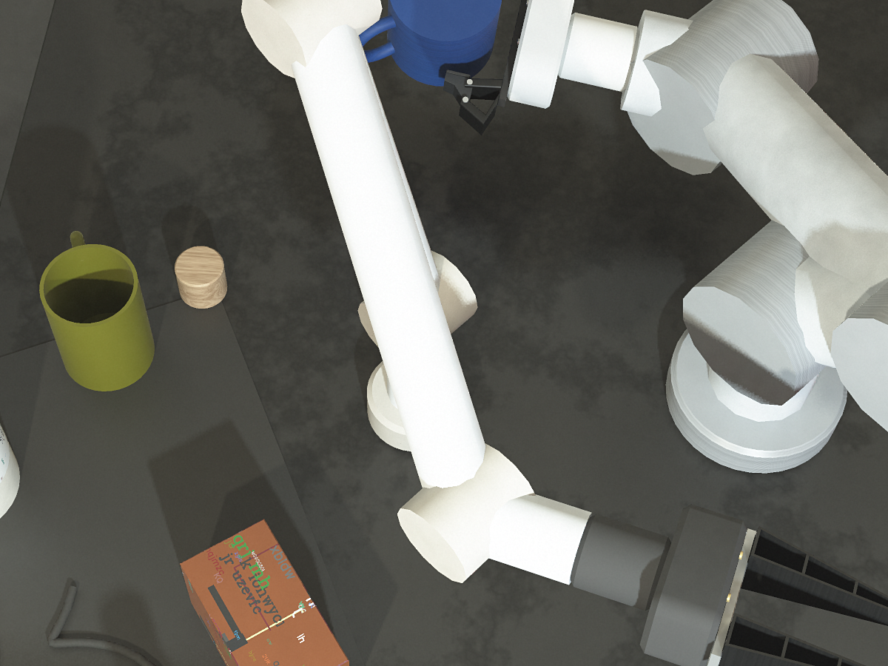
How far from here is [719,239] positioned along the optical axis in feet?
4.557

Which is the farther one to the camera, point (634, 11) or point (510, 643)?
point (634, 11)

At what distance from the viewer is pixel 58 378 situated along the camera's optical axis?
1304 millimetres

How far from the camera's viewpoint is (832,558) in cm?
124.6

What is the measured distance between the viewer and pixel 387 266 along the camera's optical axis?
0.966 m

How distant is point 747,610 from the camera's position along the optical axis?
122.4 centimetres

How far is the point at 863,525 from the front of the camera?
4.137 ft

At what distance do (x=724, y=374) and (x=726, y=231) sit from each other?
0.223m

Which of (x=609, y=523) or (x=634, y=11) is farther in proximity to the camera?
(x=634, y=11)

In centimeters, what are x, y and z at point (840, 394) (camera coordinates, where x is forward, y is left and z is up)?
(127.8, -30.6, -4.7)

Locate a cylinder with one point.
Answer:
(200, 277)

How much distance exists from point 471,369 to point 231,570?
0.278m

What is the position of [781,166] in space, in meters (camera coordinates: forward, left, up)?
(1.167, -0.239, 0.117)

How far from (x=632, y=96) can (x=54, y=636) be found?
59.2cm

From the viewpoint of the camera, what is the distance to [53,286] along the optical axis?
1255mm

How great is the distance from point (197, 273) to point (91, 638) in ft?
0.984

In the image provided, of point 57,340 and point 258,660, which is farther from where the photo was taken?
point 57,340

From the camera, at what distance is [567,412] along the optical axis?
1.303m
